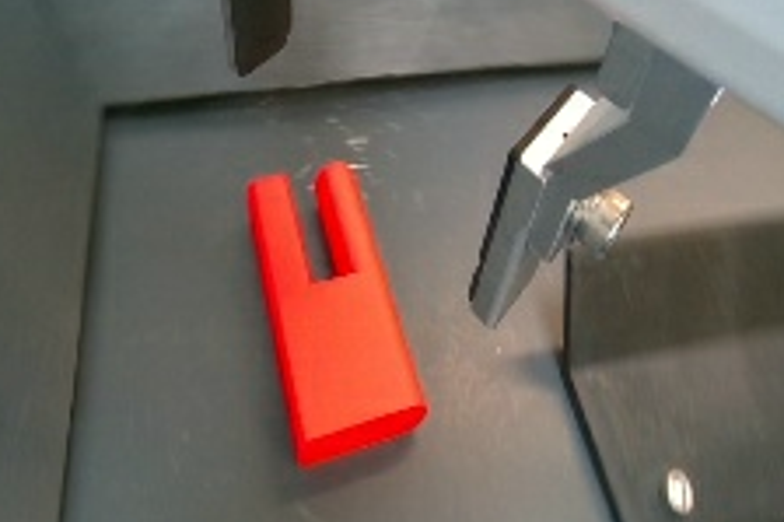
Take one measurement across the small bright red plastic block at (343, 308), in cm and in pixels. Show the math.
Actual size ≈ 5.2 cm
Edge pixels: (270, 324), (393, 298)
Apparent size = sqrt((393 - 270)^2 + (324 - 298)^2) = 126 px
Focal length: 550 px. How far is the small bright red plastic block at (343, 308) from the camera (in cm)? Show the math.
Distance = focal length * actual size / apparent size = 550 * 5.2 / 126 = 22.7 cm
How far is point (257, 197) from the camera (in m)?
0.252
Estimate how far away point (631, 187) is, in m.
0.295
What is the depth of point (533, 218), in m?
0.110
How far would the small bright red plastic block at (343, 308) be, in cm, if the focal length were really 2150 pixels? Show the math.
Distance = focal length * actual size / apparent size = 2150 * 5.2 / 126 = 88.7 cm
